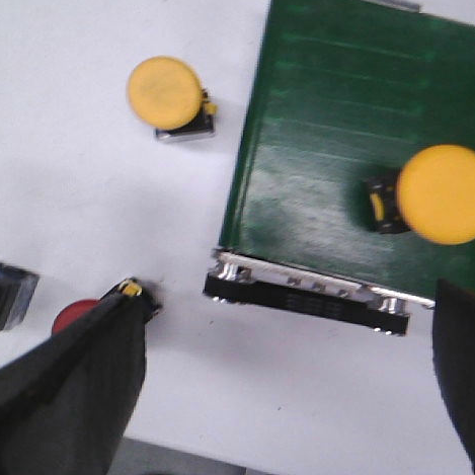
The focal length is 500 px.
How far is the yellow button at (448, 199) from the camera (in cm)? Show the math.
True size ≈ 4.1 cm
Edges: (448, 145), (448, 244)
Apparent size = 244 − 145 = 99 px
Distance from the camera = focal length × true size / apparent size = 500 × 4.1 / 99 = 20.7 cm
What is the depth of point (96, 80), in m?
0.330
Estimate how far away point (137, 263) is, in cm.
33.0
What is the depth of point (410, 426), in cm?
33.7
